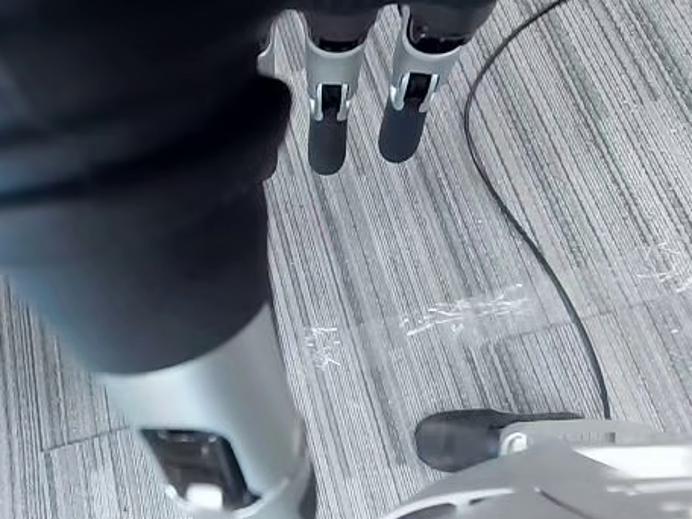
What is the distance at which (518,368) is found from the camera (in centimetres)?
55.3

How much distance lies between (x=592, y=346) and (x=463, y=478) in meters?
0.401

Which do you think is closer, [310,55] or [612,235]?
[310,55]

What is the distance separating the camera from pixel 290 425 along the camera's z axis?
74 mm

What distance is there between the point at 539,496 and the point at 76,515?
66.4 cm

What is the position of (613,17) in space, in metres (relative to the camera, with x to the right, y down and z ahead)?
(0.333, -0.306, 0.638)

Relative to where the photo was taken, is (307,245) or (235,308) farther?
(307,245)

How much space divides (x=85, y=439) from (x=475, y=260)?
588 mm

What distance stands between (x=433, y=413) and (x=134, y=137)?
1.829ft

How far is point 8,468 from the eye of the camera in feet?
2.017

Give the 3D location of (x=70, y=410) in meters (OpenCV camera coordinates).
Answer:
(-0.406, 0.223, 0.620)

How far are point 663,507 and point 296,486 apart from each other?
0.135 meters

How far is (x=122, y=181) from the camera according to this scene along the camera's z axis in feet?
0.143

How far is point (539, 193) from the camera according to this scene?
1.959 ft

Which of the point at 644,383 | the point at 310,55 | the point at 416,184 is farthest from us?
the point at 416,184

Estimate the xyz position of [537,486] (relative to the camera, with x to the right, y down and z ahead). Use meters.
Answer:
(0.071, 0.085, 0.183)

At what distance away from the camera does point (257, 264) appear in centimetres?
6.0

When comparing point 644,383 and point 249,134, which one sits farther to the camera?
point 644,383

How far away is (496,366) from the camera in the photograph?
0.556m

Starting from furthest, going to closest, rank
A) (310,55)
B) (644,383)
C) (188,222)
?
1. (644,383)
2. (310,55)
3. (188,222)

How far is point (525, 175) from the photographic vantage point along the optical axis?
60.5cm

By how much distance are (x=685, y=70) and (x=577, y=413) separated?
16.80 inches

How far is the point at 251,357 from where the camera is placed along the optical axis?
63 millimetres
